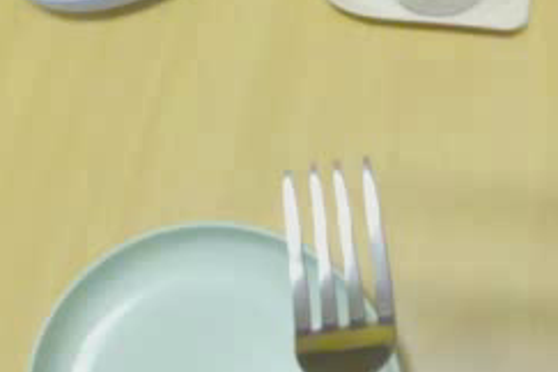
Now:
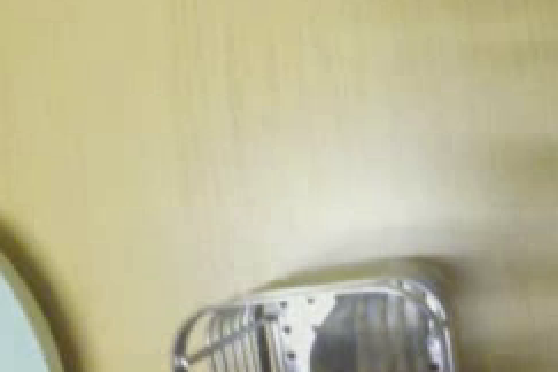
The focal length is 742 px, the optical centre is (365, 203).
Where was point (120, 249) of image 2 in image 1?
[466, 337]
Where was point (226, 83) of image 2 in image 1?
out of view
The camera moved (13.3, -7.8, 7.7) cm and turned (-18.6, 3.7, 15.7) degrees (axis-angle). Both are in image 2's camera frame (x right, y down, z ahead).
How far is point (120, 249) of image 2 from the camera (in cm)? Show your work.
In image 1: (466, 337)
Lens distortion: too large to triangulate
Estimated depth ~ 29.8 cm
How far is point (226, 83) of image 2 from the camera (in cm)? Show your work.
In image 1: out of view, so can't triangulate
Estimated depth ~ 29.8 cm
